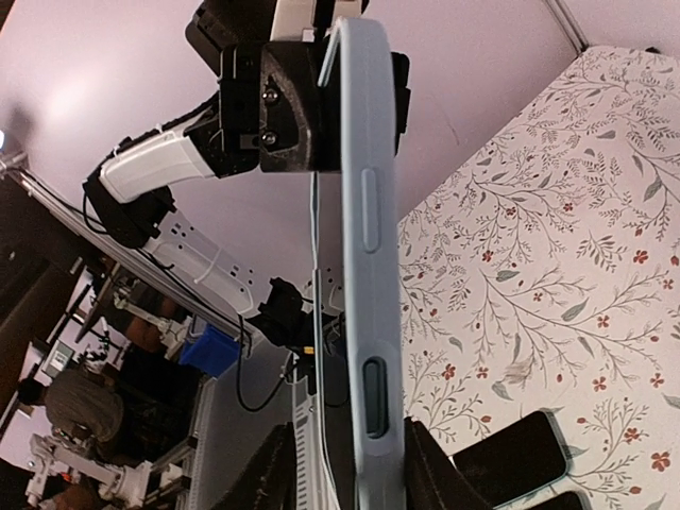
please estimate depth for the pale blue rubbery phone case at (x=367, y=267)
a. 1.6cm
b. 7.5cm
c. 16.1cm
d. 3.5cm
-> b
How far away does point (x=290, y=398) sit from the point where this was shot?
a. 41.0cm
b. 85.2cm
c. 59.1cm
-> c
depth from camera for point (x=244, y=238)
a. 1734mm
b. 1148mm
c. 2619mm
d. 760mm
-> d
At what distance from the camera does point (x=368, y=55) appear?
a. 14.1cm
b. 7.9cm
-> b
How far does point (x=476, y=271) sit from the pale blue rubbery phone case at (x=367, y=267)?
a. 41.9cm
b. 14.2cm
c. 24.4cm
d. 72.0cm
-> a
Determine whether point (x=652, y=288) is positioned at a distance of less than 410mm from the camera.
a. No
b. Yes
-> b
